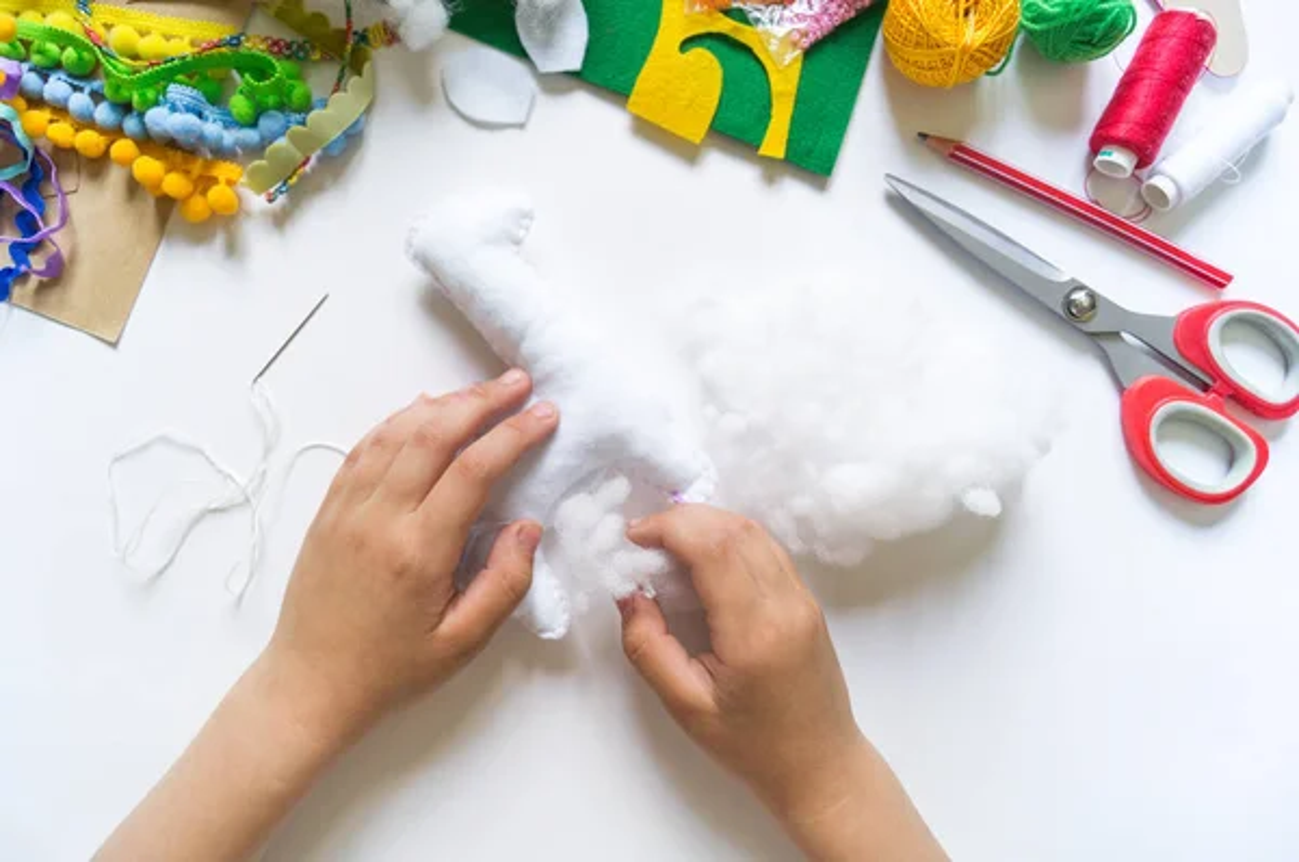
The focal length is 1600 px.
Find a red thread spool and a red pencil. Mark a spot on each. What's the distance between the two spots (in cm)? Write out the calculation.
Red thread spool: at (1152, 92), depth: about 73.8 cm
Red pencil: at (1079, 209), depth: about 75.8 cm
Difference in the image plane: about 5.9 cm
Depth difference = 75.8 - 73.8 = 2.0 cm
Distance = sqrt(difference in the image plane^2 + depth difference^2) = sqrt(5.9^2 + 2.0^2) = 6.2 cm
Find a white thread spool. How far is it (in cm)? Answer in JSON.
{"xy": [1217, 146], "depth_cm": 74.7}
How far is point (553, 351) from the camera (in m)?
0.71
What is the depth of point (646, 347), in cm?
75.7
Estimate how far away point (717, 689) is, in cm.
71.0
